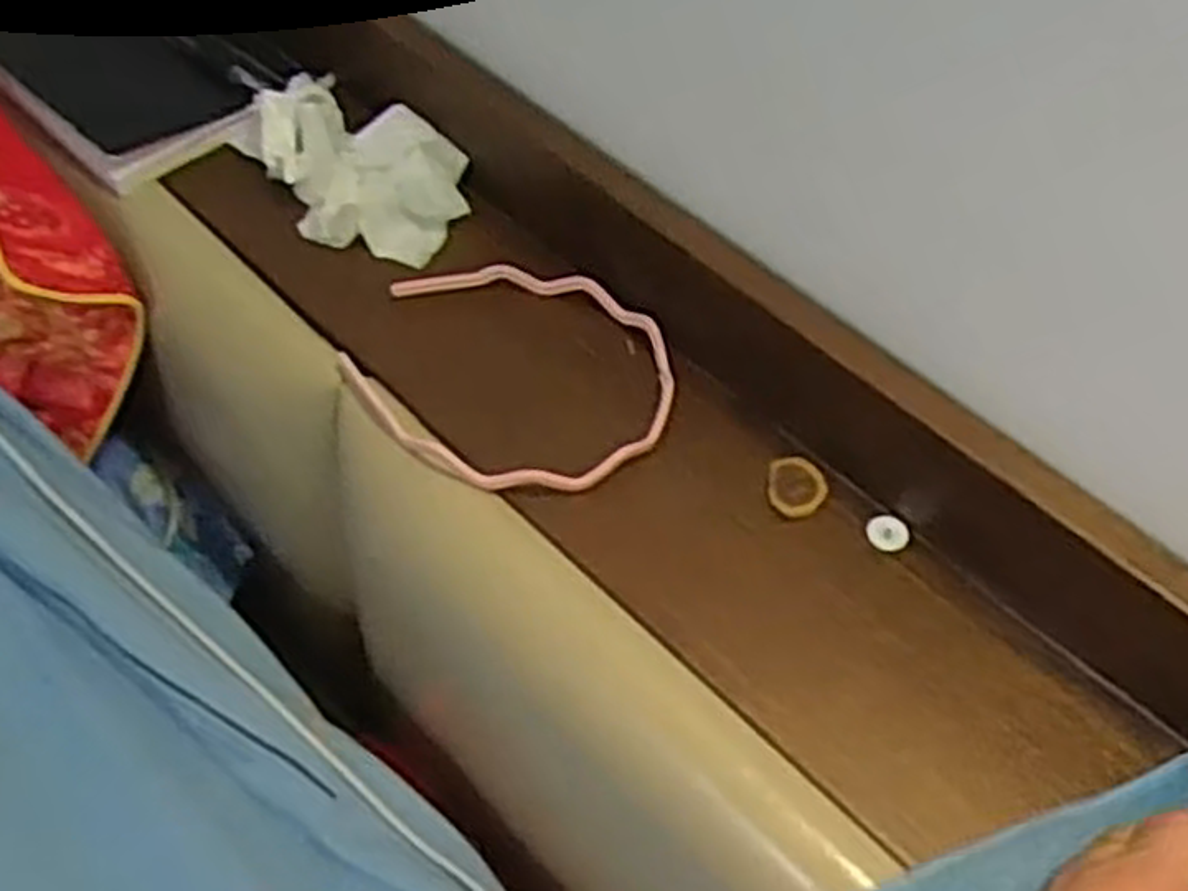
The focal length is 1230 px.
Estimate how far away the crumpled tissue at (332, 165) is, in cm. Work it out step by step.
Edges: (244, 120), (469, 212)
Actual size ≈ 12.3 cm
Size in the image = √((469 − 244)² + (212 − 120)²) = 243 px
Distance from the camera = focal length × actual size ÷ size in the image = 1230 × 12.3 ÷ 243 = 62.3 cm
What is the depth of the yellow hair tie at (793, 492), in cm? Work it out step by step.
Edges: (797, 456), (797, 519)
Actual size ≈ 2.7 cm
Size in the image = 519 − 456 = 63 px
Distance from the camera = focal length × actual size ÷ size in the image = 1230 × 2.7 ÷ 63 = 52.7 cm
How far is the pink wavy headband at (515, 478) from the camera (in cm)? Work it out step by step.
Edges: (343, 378), (676, 378)
Actual size ≈ 15.0 cm
Size in the image = 676 − 343 = 333 px
Distance from the camera = focal length × actual size ÷ size in the image = 1230 × 15.0 ÷ 333 = 55.4 cm
